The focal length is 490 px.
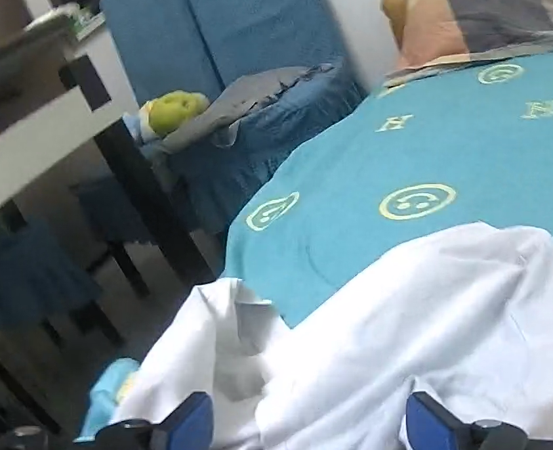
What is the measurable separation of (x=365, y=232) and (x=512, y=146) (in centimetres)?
18.6

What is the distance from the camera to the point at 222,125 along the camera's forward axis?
1.00m

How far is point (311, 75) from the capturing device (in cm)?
110.9

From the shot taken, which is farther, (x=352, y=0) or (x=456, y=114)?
(x=352, y=0)

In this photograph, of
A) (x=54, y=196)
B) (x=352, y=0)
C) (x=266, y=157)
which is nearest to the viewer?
(x=266, y=157)

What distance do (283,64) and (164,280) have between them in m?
0.73

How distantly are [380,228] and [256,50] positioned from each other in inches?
38.50

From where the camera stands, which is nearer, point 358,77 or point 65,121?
point 65,121

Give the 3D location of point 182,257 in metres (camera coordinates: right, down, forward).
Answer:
(-0.174, 0.057, 0.890)

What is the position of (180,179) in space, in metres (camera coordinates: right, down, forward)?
(-0.219, -0.106, 1.105)

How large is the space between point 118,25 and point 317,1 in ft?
2.13

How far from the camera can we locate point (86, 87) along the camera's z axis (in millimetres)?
725

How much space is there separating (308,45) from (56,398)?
1.16 metres

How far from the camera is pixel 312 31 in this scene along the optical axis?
1.21 meters

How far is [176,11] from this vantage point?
1.28 meters

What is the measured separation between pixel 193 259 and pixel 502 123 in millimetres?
594

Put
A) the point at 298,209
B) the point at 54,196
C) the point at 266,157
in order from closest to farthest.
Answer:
the point at 298,209
the point at 266,157
the point at 54,196

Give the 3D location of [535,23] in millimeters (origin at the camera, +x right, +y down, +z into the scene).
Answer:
(421, -351, 687)

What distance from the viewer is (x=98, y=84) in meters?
0.74

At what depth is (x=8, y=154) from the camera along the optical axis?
61.8 cm

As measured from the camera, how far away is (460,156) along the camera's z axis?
1.596ft

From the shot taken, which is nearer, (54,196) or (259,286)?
(259,286)

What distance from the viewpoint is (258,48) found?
126.9 cm
